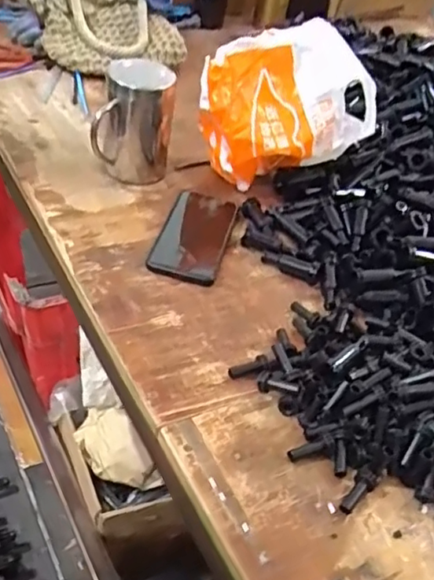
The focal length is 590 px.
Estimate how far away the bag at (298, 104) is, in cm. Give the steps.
Edge pixels: (201, 134), (368, 73)
Real span ≈ 21.5 cm
Apparent span = √((368 − 201)² + (134 − 73)²) = 178 px
Depth = focal length × real span / apparent span = 590 × 21.5 / 178 = 71.3 cm
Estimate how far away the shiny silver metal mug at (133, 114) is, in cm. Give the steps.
Edge pixels: (141, 58), (125, 183)
Real span ≈ 15.0 cm
Apparent span = √((141 − 125)² + (183 − 58)²) = 126 px
Depth = focal length × real span / apparent span = 590 × 15.0 / 126 = 70.2 cm
